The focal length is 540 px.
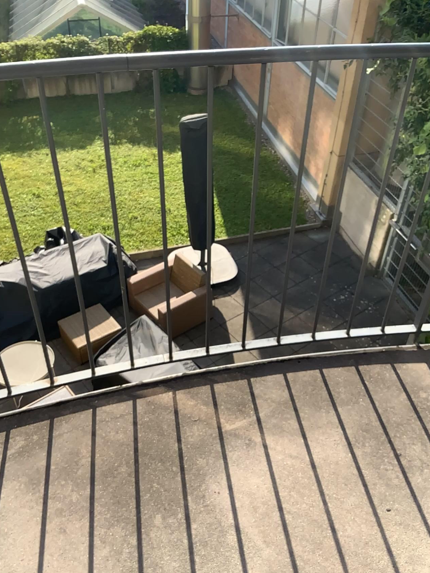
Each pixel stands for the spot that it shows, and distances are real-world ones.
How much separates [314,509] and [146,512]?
0.45 m

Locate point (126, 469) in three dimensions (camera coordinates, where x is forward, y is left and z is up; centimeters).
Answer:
(154, 25, -52)

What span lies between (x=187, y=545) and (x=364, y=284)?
3.05 ft

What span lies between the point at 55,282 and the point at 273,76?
79 cm

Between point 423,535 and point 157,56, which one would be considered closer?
point 157,56

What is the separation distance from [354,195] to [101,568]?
1.20 metres

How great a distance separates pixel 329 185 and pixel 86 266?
27.8 inches

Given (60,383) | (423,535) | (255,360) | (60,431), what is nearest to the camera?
(423,535)

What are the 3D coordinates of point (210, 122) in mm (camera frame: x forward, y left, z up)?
(1424, 12, 431)

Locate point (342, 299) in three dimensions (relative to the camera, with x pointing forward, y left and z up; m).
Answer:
(1.74, -0.41, -0.04)

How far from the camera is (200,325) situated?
1.79 meters

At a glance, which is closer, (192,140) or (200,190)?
(192,140)

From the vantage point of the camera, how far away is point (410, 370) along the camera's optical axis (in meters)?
1.86

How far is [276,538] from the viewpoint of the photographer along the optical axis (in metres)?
1.41

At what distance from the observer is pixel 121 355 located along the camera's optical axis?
179 cm

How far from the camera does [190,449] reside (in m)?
1.60

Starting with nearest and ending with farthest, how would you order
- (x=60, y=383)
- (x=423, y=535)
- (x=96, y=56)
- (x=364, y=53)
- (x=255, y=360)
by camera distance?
(x=96, y=56)
(x=364, y=53)
(x=423, y=535)
(x=60, y=383)
(x=255, y=360)

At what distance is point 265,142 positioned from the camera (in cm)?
140

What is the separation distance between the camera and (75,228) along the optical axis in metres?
1.58

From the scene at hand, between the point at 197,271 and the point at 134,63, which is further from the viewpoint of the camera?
the point at 197,271

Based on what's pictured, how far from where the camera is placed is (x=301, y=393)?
1.78 metres

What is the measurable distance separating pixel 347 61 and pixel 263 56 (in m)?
0.22

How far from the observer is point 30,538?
1397mm
